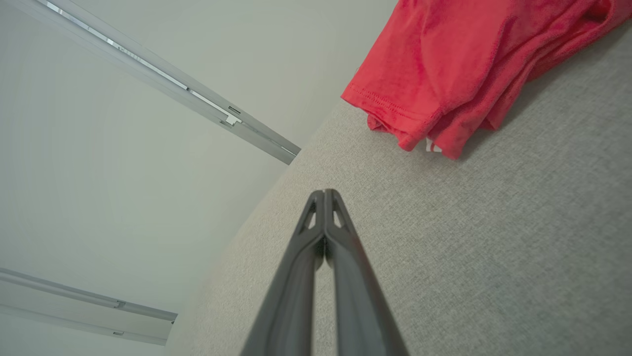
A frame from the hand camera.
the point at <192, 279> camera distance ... 1043 millimetres
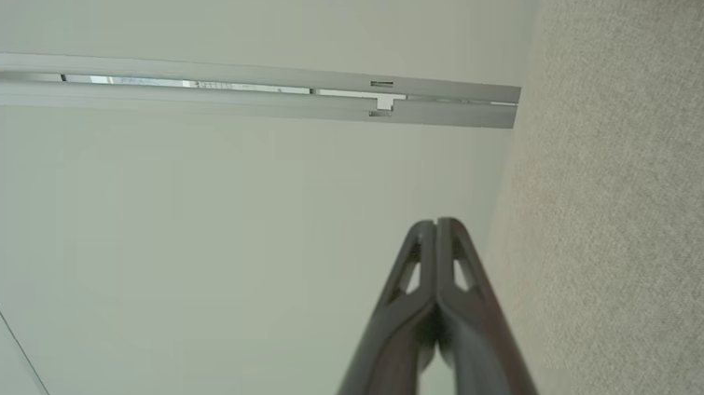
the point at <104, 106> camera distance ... 773 millimetres
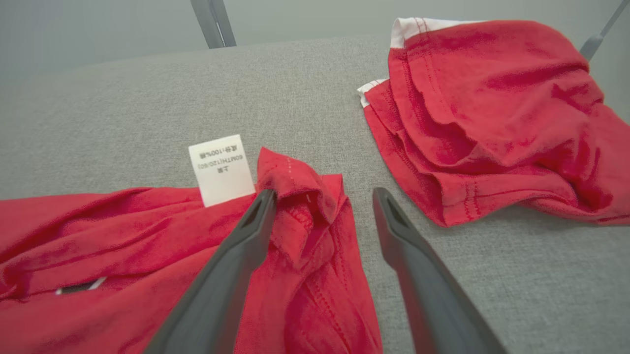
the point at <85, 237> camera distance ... 123 millimetres
